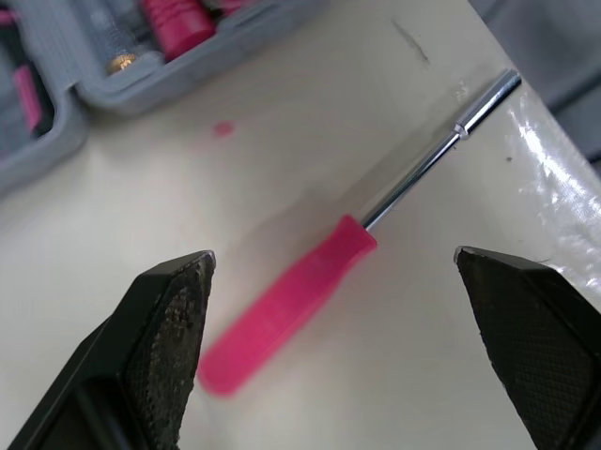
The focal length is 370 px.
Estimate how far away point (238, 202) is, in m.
0.144
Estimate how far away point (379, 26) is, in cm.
14.6
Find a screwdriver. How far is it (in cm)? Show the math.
Pixel: (305, 286)
Edges: (346, 215), (377, 246)
Size in the image = sqrt((377 - 346)^2 + (246 - 215)^2) = 44 px
Actual size: about 1.6 cm
Depth = focal length * actual size / size in the image = 370 * 1.6 / 44 = 13.5 cm
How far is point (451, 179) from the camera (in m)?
0.140
